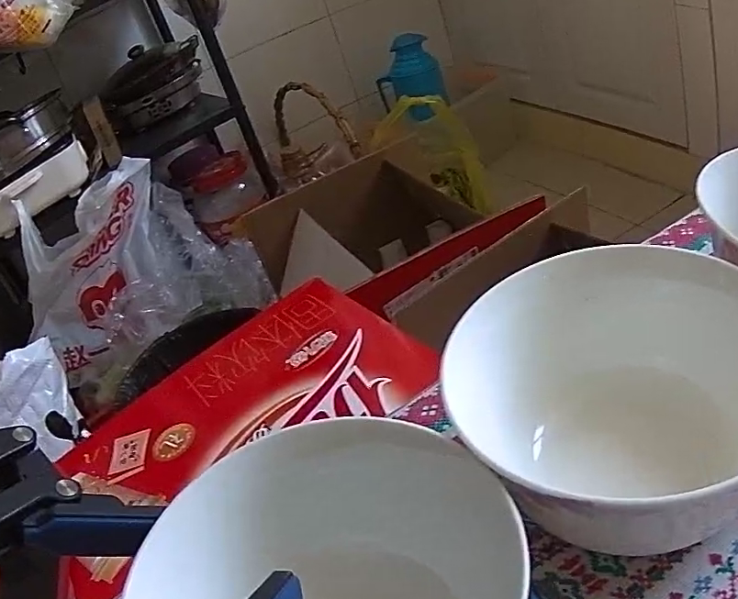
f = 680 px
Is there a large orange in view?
no
